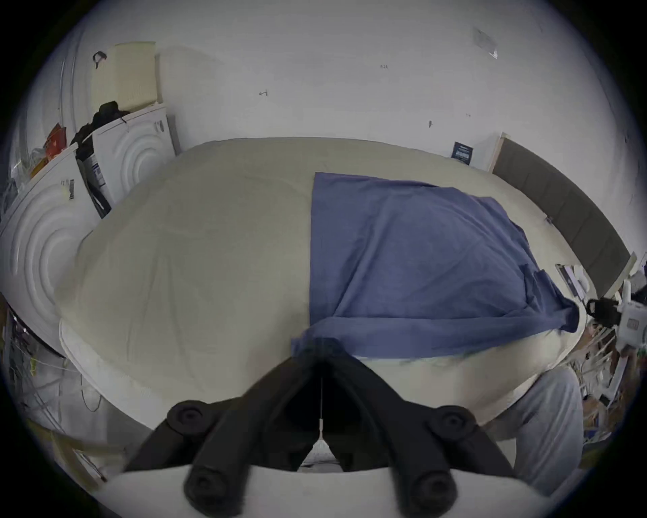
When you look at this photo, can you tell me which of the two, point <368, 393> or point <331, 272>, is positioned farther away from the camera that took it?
Point <331, 272>, it's more distant.
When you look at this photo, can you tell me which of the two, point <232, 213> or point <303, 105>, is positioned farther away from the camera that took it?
Point <303, 105>, it's more distant.
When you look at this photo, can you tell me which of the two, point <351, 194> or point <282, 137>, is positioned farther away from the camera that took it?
Point <282, 137>, it's more distant.
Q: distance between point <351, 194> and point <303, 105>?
I'd say 822 mm.
